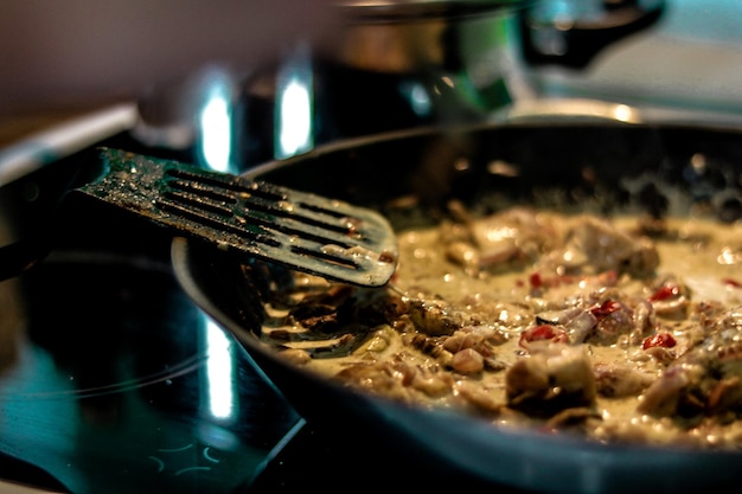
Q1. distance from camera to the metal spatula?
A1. 0.428m

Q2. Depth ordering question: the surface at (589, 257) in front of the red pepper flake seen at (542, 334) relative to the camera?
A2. No

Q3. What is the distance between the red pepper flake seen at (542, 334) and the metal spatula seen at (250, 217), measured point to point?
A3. 0.102m

